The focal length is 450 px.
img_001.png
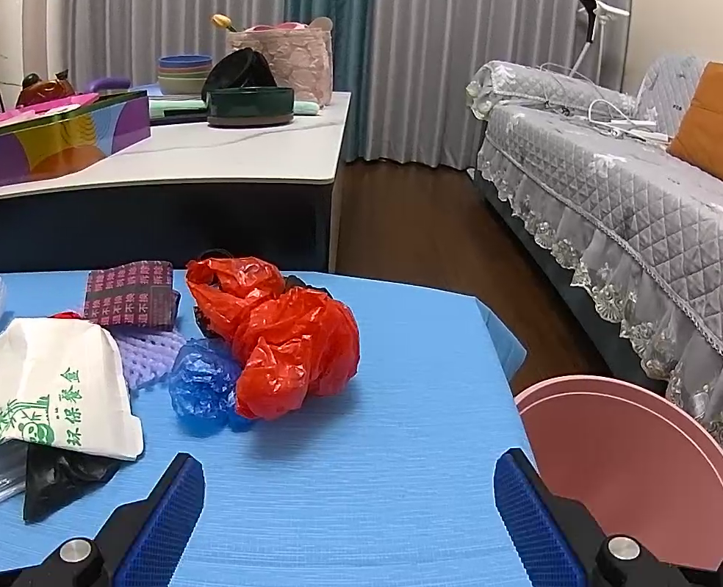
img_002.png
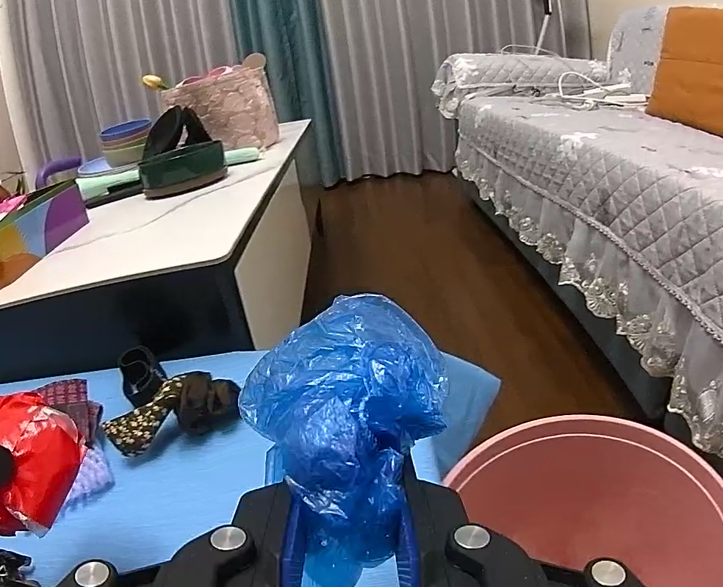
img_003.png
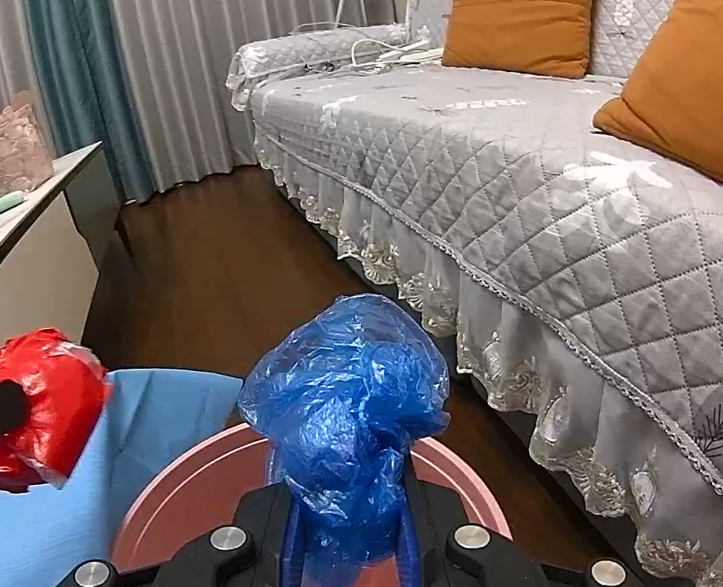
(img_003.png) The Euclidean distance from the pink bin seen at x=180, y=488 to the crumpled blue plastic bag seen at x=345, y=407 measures 25.0 cm.
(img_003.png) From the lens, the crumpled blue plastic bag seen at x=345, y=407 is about 9.7 cm away.
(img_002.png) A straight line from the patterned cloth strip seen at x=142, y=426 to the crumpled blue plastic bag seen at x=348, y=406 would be 26.7 cm long.
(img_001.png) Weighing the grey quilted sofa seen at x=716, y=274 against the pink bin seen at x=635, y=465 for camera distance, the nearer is the pink bin.
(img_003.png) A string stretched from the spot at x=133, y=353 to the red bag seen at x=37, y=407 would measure 86.1 cm.
